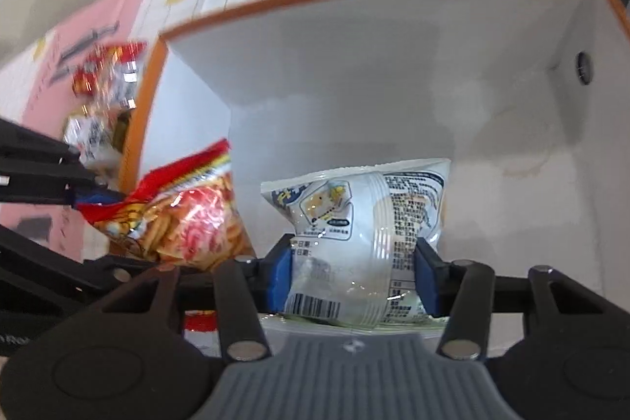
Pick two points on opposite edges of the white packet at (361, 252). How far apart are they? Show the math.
Real size ≈ 6.0 cm
Edges: (353, 167), (368, 326)
Size in the image = √((368 − 353)² + (326 − 167)²) = 160 px
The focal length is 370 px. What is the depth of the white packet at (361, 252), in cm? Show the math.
Depth = focal length × real size / size in the image = 370 × 6.0 / 160 = 13.9 cm
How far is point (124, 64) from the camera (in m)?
0.356
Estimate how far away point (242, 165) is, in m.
0.289
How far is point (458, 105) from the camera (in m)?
0.266
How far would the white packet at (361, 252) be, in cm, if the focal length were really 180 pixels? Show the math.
Depth = focal length × real size / size in the image = 180 × 6.0 / 160 = 6.8 cm
